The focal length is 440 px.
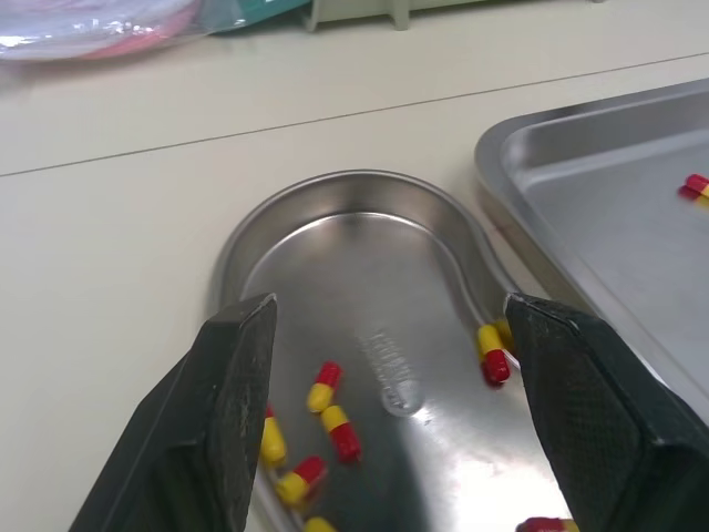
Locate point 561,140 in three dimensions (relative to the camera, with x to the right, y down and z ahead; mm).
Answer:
(114, -70, 244)

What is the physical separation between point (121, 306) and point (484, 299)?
0.14 meters

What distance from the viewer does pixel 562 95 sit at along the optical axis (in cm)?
29.5

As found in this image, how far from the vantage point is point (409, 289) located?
182 millimetres

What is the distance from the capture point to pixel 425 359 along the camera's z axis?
0.16 meters

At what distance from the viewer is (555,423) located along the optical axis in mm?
80

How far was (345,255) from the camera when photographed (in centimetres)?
19.5

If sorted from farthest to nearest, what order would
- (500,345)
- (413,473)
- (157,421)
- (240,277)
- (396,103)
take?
(396,103) → (240,277) → (500,345) → (413,473) → (157,421)

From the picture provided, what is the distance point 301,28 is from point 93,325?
307 millimetres

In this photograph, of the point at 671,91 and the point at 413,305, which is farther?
the point at 671,91

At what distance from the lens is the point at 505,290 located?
167mm

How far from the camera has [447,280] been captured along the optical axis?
18.2cm

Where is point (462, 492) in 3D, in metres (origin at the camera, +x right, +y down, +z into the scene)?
(0.032, 0.070, 0.133)

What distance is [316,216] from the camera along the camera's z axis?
20.7 cm

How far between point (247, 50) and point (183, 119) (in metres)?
0.10

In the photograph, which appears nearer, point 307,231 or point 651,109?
point 307,231

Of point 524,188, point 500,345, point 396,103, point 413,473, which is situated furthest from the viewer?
point 396,103

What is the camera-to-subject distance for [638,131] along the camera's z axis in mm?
260

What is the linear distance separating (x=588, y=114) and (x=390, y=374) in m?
0.19

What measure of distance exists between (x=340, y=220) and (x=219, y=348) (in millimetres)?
141

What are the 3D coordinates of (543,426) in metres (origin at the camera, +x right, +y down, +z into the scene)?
(0.037, 0.032, 0.086)

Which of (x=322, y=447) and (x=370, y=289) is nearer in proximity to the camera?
(x=322, y=447)

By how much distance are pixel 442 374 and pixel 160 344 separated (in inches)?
4.14
